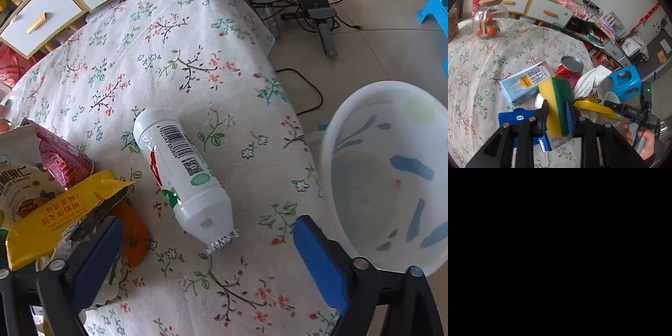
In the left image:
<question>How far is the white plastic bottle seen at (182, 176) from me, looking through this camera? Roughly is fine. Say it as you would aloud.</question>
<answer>one hundred thirty-nine millimetres</answer>
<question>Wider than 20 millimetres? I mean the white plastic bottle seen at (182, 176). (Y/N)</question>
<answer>Y</answer>
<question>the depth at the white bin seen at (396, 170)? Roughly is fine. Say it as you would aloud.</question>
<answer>two hundred sixty millimetres</answer>
